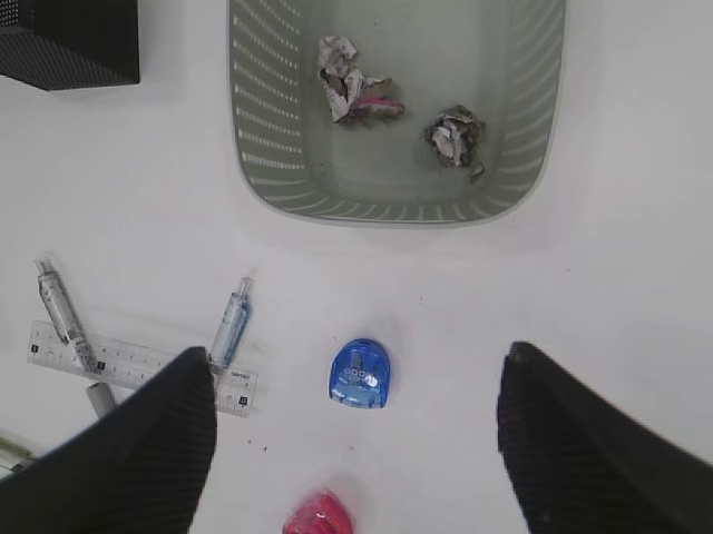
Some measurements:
If I'm looking through this camera, how far away is the surface at (x=257, y=404)?
I'd estimate 363 millimetres.

Compute the depth of the grey-green perforated plastic basket located at (x=250, y=135) in camera coordinates.
Somewhere near 283 millimetres.

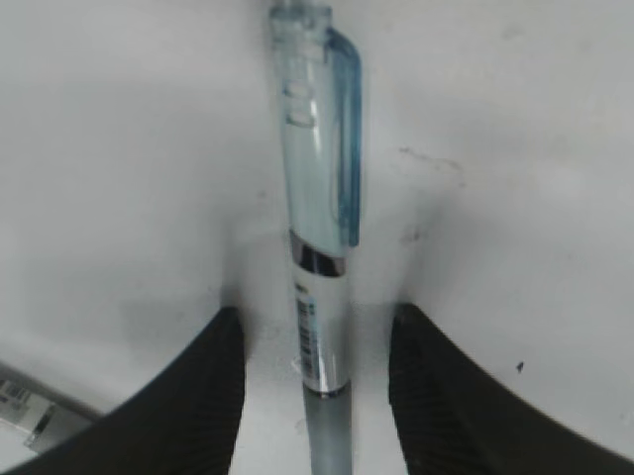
If I'm looking through this camera, how far away is the blue pen located at (x=319, y=268)?
I'd estimate 101 millimetres.

Compute the depth of the surface at (x=206, y=122) in camera coordinates.
Somewhere near 96 millimetres.

